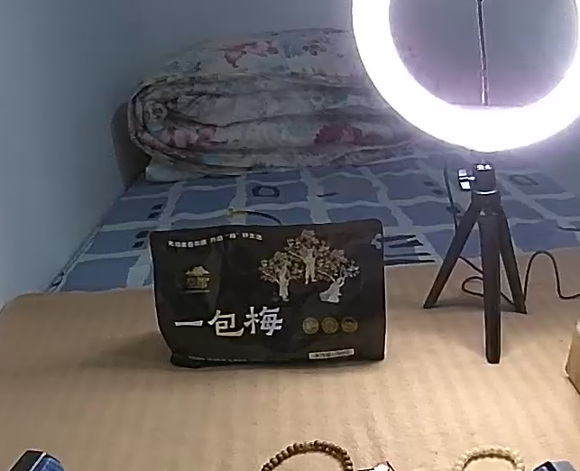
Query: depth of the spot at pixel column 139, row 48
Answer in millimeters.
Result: About 1552 millimeters from the camera.
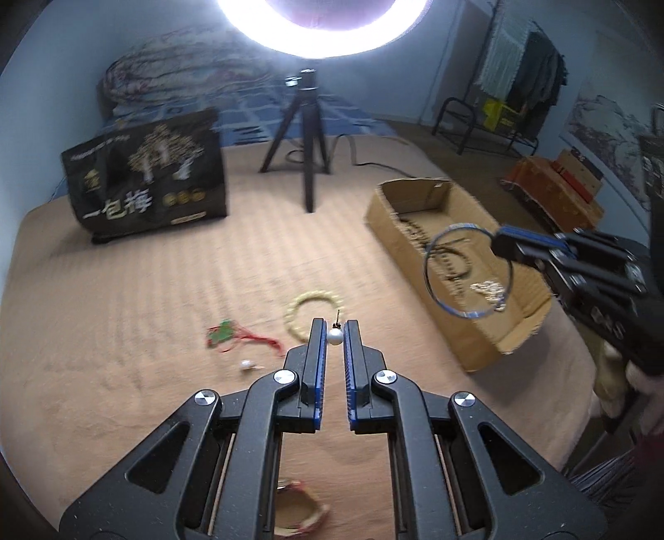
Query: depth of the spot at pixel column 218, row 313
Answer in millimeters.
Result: About 241 millimeters from the camera.
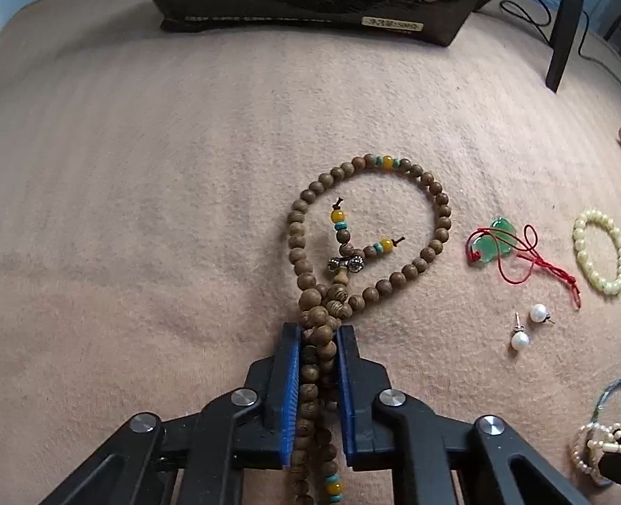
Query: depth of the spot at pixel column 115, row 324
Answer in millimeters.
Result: About 117 millimeters from the camera.
